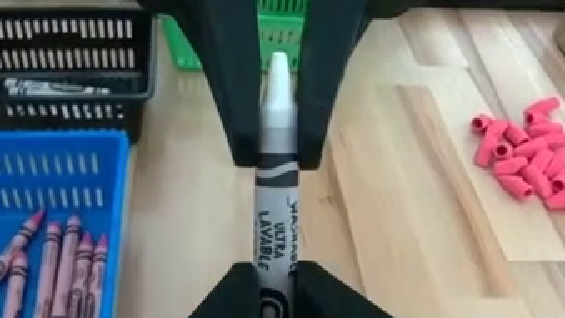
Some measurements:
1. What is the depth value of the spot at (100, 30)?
16 in from the camera.
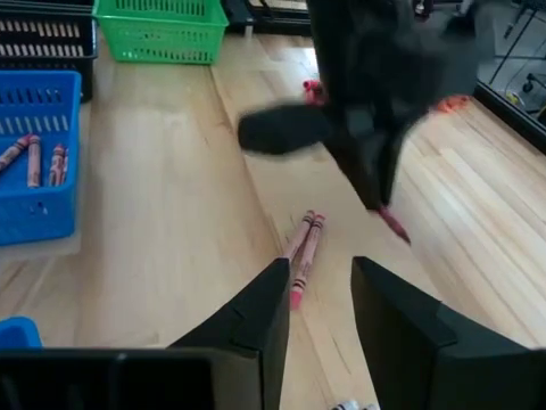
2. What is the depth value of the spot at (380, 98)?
10 in from the camera.
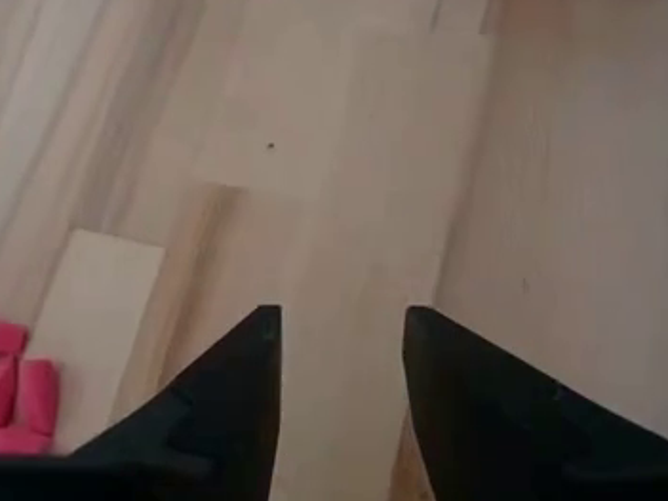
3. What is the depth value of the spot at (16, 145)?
10 in from the camera.
